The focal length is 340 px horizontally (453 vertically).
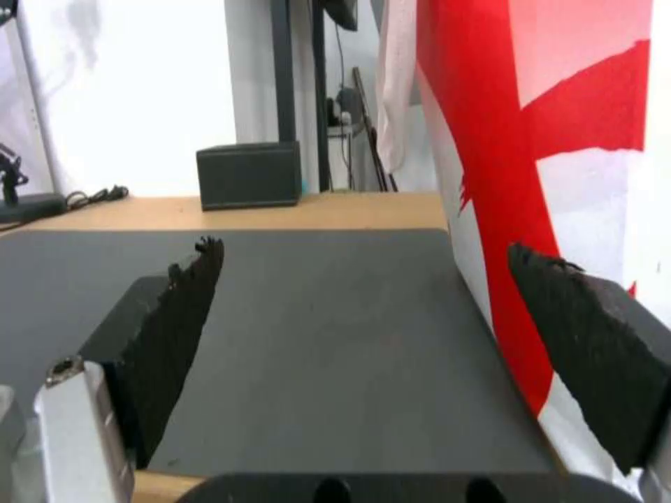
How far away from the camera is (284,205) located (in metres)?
0.722

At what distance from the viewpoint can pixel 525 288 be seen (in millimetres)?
117

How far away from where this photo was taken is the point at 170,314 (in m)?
0.097

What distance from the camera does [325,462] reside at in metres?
0.212

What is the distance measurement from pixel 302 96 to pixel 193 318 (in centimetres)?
127.5

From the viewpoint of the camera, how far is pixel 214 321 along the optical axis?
362 millimetres

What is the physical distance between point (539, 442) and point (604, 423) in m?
0.149

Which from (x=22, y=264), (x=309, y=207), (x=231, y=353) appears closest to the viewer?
(x=231, y=353)

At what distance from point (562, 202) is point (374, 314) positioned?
0.220 meters

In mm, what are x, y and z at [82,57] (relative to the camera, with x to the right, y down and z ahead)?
(-641, -362, 848)

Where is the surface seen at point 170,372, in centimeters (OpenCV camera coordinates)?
(-4.7, 2.6, 9.5)

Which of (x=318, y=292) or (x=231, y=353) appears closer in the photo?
(x=231, y=353)

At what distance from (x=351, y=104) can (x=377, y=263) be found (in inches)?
89.45

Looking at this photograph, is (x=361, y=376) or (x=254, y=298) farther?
(x=254, y=298)

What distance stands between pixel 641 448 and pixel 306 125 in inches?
53.27

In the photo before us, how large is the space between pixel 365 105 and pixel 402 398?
2.663 meters

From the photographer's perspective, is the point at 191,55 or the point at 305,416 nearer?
the point at 305,416

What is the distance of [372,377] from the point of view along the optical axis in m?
0.275

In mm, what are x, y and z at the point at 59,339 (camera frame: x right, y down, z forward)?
(-282, 67, 342)

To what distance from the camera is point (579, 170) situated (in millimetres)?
149

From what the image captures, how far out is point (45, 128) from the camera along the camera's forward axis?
0.903 meters

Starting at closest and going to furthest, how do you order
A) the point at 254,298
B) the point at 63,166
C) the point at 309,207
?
the point at 254,298
the point at 309,207
the point at 63,166

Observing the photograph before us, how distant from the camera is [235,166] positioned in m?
0.697
